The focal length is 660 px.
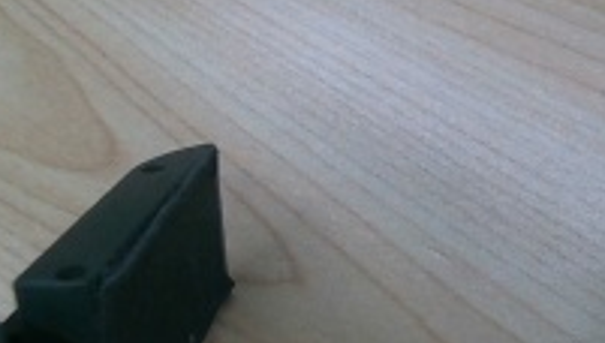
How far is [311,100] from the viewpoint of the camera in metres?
0.120

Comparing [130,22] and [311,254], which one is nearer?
[311,254]

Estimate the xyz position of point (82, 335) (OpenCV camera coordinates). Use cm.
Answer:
(-1.9, 1.5, 6.4)

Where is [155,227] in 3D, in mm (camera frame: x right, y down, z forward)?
(-15, 6, 74)

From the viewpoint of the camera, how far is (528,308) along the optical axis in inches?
3.89

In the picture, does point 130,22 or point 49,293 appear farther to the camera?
point 130,22

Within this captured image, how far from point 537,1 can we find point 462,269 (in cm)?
5.8

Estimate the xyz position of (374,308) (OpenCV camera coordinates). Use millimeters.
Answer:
(12, 21, 102)

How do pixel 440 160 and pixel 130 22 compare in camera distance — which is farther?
pixel 130 22

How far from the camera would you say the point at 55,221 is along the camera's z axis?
0.117 meters

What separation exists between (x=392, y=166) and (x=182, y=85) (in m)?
0.043

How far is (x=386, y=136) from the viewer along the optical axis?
115 millimetres

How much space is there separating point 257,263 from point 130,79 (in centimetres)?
4.5

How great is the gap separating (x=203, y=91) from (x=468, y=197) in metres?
0.052

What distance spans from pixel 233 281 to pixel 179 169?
0.101 feet

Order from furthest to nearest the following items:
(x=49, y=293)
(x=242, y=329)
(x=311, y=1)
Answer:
1. (x=311, y=1)
2. (x=242, y=329)
3. (x=49, y=293)

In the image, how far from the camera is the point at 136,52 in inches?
5.14

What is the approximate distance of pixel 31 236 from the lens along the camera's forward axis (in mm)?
117

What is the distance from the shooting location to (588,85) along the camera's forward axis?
0.114 metres

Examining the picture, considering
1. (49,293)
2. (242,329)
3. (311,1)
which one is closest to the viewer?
(49,293)

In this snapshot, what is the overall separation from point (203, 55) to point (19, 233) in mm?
44

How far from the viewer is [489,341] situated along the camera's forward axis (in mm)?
98

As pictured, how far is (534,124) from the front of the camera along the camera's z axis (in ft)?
0.368
